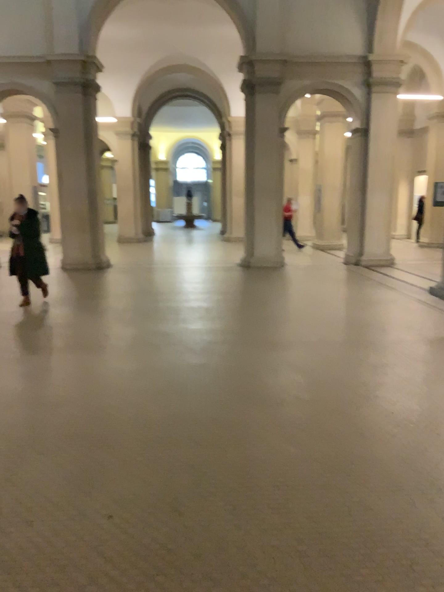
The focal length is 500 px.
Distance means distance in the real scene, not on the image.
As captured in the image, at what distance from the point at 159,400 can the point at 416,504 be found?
1.96 m

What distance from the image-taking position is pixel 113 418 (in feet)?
11.4

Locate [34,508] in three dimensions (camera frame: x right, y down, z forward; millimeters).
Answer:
(-943, 1109, 2506)

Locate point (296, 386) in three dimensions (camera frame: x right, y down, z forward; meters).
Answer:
(0.62, 0.80, 4.09)

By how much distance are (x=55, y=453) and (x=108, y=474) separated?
44 centimetres

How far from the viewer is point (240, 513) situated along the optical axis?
246cm

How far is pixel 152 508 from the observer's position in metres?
2.49

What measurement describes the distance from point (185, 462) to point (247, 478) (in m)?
0.40

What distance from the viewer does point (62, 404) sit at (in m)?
3.73

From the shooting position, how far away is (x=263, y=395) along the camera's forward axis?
3900 mm

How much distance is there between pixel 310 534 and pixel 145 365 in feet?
8.42

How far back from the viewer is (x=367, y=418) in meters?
3.49

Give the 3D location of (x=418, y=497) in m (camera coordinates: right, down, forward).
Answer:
(1.04, 1.09, 2.60)

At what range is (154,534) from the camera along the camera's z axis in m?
2.31

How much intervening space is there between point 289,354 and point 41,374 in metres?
2.32

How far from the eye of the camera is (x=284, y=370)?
4.46 metres

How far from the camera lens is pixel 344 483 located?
2709 mm
